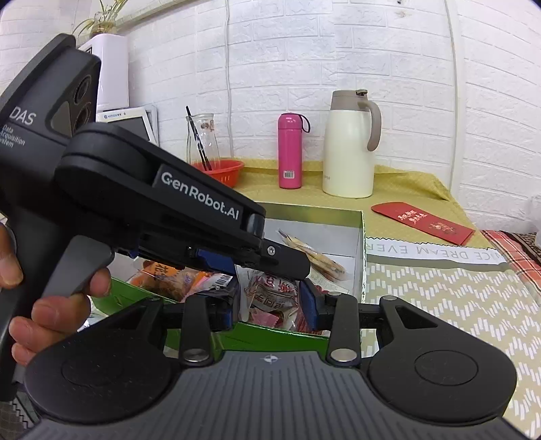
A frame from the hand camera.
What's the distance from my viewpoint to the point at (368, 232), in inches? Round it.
16 inches.

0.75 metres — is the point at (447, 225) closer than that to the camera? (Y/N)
Y.

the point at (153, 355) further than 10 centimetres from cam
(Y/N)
N.

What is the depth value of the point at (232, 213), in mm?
94 millimetres.

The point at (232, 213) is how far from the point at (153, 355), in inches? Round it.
2 inches.

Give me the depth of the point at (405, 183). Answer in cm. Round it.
61 centimetres.

